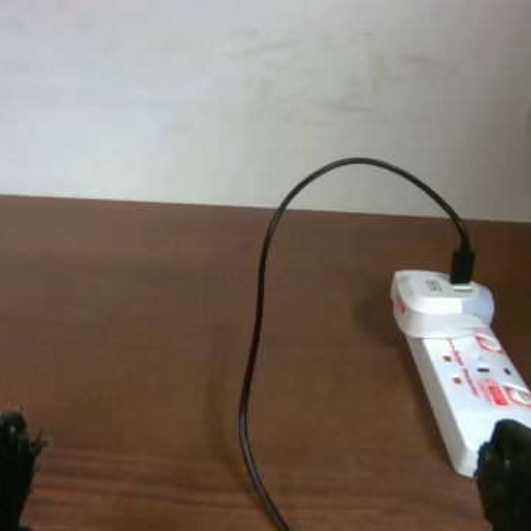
How far ahead of the fingertips, along the approach axis, is the white adapter located at (443, 300)? I need it in inches. Digits only.
9.3

hmm, the white adapter located at (443, 300)... left of my hand or right?
right

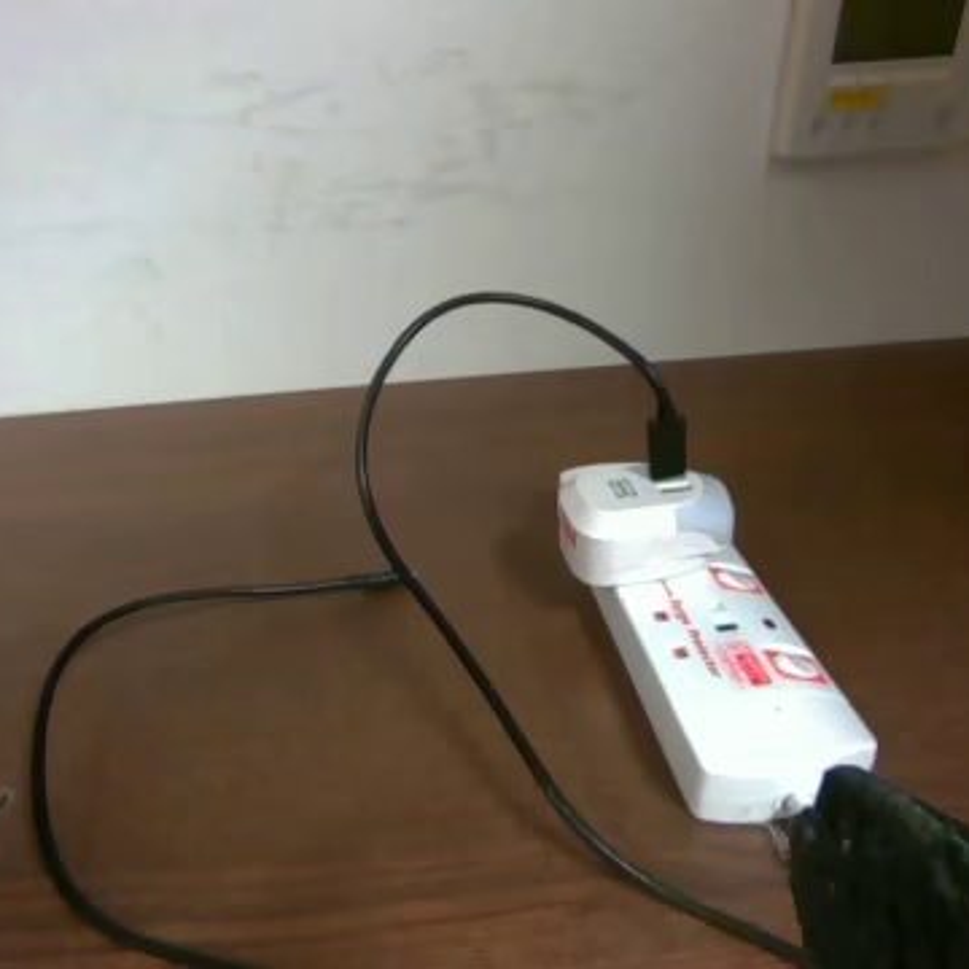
How far ahead of the fingertips, along the approach axis, is the white adapter located at (644, 512)? I need it in inches. Digits only.
9.9

hmm, the white adapter located at (644, 512)... left of my hand or right?
right

